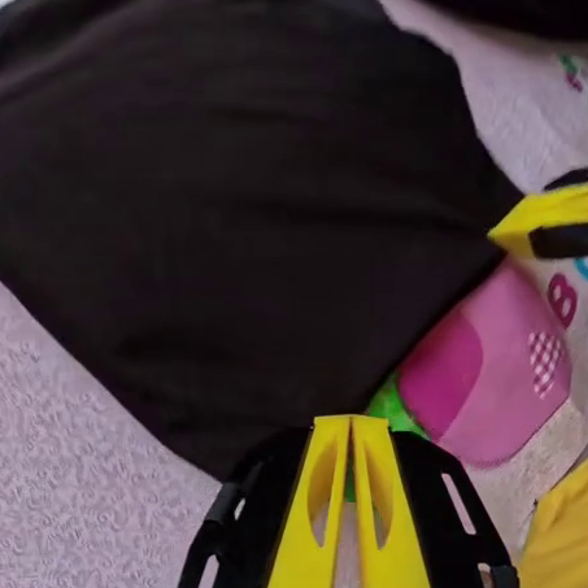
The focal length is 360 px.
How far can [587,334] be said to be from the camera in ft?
0.864

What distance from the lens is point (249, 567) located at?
0.197 ft

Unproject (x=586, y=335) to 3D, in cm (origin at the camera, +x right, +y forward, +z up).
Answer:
(25.7, 26.2, -1.5)

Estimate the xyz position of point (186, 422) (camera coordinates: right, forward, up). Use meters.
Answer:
(-0.055, 0.169, -0.060)

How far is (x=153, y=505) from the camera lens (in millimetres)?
160

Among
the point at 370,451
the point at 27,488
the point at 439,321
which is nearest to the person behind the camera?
the point at 370,451

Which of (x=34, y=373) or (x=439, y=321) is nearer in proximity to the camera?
(x=34, y=373)

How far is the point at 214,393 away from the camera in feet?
0.572

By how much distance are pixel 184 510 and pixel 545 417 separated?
0.854ft

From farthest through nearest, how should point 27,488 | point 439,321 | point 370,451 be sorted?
1. point 439,321
2. point 27,488
3. point 370,451

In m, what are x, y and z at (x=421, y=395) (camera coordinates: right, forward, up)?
(0.078, 0.209, -0.059)

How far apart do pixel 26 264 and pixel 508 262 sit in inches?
11.60

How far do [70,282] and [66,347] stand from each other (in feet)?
0.104

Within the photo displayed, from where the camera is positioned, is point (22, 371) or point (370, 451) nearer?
point (370, 451)

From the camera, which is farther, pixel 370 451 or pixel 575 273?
pixel 575 273

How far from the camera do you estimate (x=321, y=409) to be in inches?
7.36

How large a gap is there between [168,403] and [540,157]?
0.356 m

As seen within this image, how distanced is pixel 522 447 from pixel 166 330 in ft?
0.833

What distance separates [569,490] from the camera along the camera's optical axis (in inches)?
8.36

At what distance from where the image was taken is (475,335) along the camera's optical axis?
0.725ft

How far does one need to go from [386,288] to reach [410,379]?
57 millimetres

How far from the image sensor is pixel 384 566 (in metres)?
0.059

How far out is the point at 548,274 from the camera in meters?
0.261
